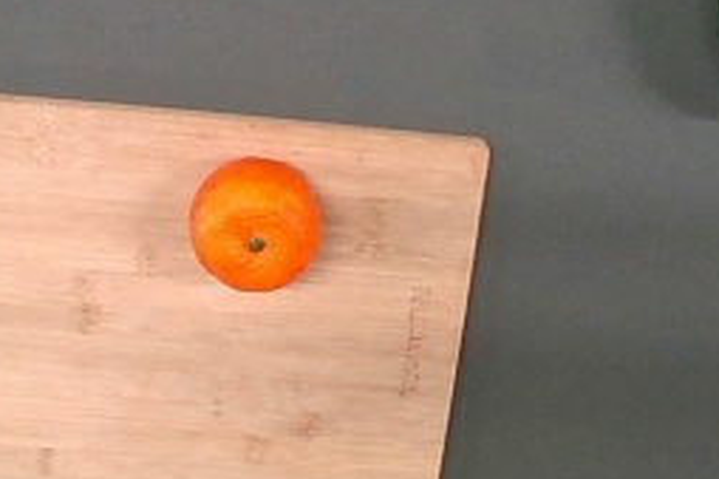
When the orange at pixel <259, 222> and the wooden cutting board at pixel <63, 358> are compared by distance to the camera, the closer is the orange.
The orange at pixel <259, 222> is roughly 2.6 in across.
